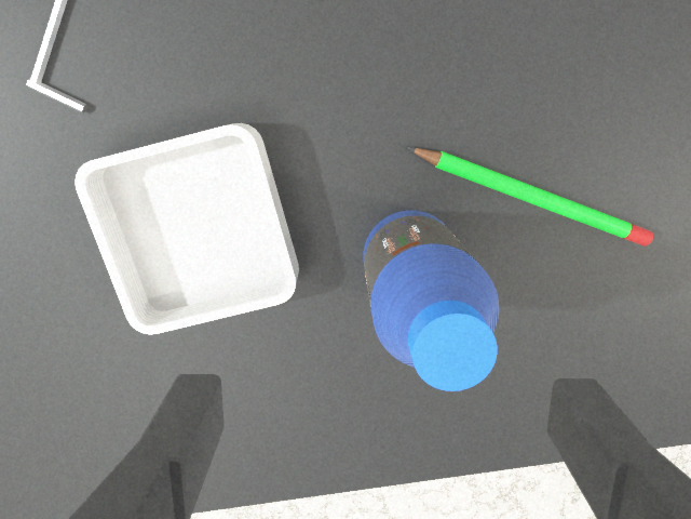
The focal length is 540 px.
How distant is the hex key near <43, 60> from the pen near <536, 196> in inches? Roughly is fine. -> 10 inches
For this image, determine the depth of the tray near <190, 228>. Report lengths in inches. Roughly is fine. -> 12 inches
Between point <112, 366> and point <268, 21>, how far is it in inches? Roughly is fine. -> 9 inches
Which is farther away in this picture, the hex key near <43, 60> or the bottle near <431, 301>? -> The hex key
